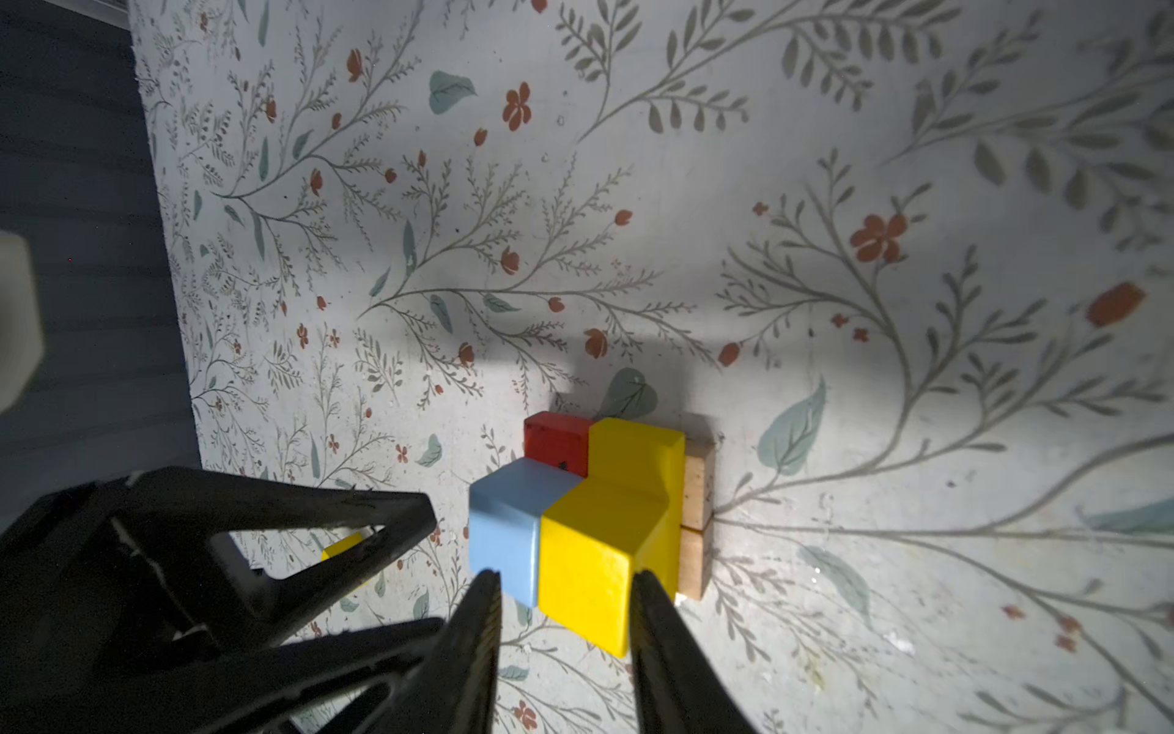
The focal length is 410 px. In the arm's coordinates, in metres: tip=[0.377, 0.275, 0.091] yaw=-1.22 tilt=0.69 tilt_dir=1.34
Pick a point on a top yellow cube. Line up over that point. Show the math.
Top yellow cube: pixel (590, 565)
Where the gripper would land: (601, 553)
Gap right in the picture ≈ -0.004 m
Gap up in the picture ≈ -0.004 m
Picture right, in the arm's axes = (cos(yaw), sin(yaw)) = (cos(-1.22), sin(-1.22)) = (0.344, -0.939)
Picture up, in the arm's axes = (-sin(yaw), cos(yaw)) = (0.939, 0.344)
Move = gap right * picture right + gap up * picture up = -0.004 * (0.344, -0.939) + (-0.004) * (0.939, 0.344) = (-0.005, 0.002) m
Target = tip + move = (0.377, 0.275) + (-0.005, 0.002) = (0.372, 0.277) m
Length of the move = sqrt((-0.005)^2 + 0.002^2) = 0.005 m
Lined up before the move (within 0.02 m)? 0.005 < 0.02, so yes
